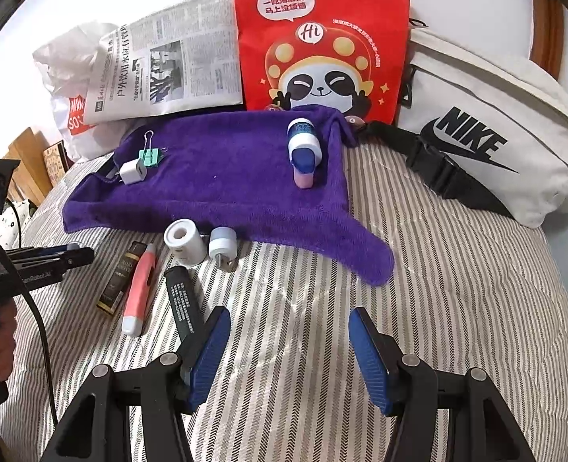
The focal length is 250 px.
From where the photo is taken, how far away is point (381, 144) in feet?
1.06

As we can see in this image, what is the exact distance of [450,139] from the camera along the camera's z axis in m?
0.25

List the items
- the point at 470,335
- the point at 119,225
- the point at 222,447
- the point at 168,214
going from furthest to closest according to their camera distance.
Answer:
the point at 119,225, the point at 168,214, the point at 470,335, the point at 222,447

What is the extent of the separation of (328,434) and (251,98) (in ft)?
1.32

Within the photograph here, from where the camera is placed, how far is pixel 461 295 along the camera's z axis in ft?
0.53

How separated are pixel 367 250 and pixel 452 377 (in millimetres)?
118

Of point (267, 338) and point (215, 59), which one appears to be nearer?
point (267, 338)

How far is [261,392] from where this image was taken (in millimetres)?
130

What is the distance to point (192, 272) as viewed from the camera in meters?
0.20

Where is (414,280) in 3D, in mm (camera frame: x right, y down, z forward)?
(107, 39, 176)

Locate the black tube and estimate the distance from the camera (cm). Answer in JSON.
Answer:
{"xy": [183, 296], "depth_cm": 16.8}

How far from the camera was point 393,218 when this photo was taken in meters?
0.23

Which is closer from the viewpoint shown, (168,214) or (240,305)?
(240,305)

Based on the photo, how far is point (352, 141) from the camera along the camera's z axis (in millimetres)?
307

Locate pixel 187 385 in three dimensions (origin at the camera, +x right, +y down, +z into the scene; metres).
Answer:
(-0.030, 0.047, 0.060)

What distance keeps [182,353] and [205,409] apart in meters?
0.09

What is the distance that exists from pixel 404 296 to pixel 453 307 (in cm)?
4.7

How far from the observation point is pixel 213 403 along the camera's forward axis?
0.409 feet
